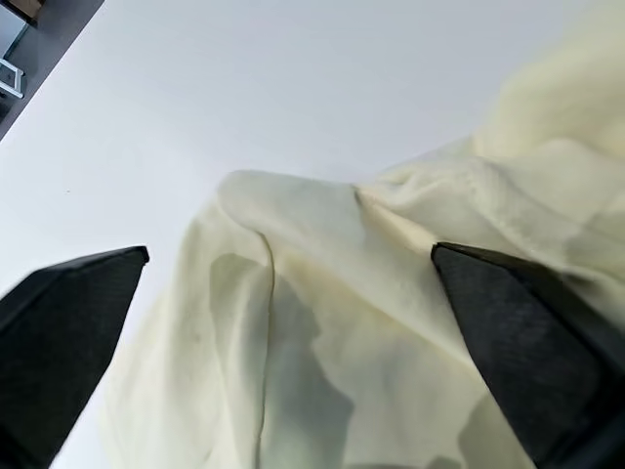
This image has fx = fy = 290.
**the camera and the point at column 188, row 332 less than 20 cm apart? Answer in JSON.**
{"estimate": true}

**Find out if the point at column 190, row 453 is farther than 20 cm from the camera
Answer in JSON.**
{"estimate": false}

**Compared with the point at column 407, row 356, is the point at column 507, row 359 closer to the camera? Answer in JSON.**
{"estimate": true}

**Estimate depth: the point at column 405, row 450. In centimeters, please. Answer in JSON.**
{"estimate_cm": 8.3}

